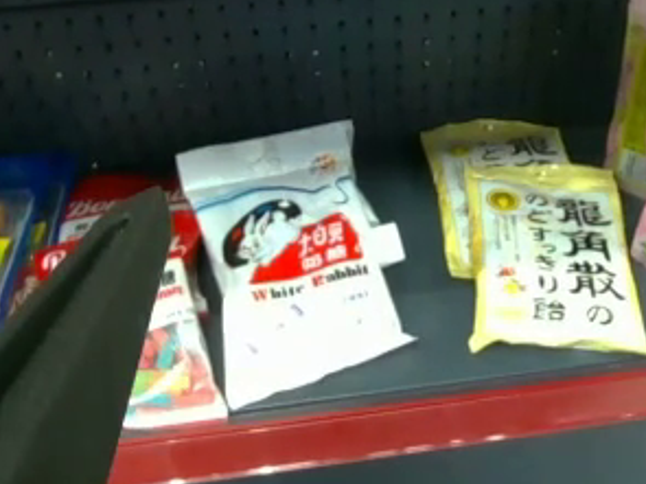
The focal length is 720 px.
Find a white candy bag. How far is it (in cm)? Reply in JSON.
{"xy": [279, 204], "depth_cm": 55.9}
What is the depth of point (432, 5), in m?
0.604
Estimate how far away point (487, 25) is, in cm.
62.5
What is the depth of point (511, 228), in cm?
57.2
